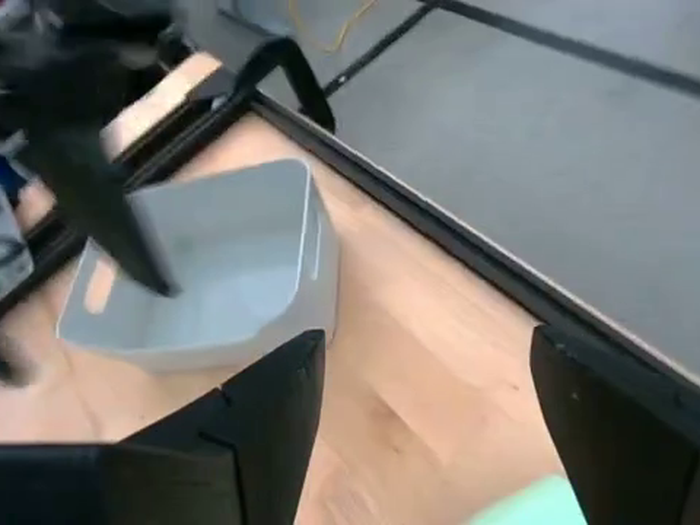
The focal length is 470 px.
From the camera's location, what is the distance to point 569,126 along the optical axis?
55.61 inches

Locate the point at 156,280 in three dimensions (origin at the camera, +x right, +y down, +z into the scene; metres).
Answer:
(-0.065, 0.006, 0.163)

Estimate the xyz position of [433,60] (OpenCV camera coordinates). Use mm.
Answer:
(322, -772, 1776)

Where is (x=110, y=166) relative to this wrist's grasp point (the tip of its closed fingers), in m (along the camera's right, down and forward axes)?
(-0.097, -0.051, 0.051)

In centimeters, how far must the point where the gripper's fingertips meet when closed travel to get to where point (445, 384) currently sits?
22.2

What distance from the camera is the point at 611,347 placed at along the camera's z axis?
281 mm

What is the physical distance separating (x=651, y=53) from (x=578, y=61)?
8.76 inches

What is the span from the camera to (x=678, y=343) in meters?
1.00

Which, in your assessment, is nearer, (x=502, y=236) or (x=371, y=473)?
(x=371, y=473)

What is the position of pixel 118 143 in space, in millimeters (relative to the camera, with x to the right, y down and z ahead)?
(-279, -144, 588)

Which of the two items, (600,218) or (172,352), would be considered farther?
(600,218)

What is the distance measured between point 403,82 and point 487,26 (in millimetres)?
401

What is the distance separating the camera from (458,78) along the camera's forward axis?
66.38 inches

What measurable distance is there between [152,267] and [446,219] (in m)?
0.24

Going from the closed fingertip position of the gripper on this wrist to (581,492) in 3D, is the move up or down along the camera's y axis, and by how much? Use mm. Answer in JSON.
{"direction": "down", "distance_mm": 23}

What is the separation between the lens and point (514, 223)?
1306 millimetres

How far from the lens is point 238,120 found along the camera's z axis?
54.0 centimetres

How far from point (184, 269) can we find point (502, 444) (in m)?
0.32

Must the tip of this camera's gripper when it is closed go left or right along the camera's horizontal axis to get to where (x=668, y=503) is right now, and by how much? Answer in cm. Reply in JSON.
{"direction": "right", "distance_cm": 2.5}

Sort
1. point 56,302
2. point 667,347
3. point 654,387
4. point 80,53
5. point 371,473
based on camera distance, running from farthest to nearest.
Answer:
point 667,347, point 56,302, point 371,473, point 80,53, point 654,387

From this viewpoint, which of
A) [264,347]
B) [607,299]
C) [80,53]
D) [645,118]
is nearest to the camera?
[80,53]

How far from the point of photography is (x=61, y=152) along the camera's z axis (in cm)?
15.9

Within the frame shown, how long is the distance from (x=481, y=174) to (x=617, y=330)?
121.9 centimetres

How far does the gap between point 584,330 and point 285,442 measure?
26.9cm

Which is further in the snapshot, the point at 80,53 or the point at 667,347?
the point at 667,347

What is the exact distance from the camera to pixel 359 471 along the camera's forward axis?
0.31 meters

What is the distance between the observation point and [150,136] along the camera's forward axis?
55.2 cm
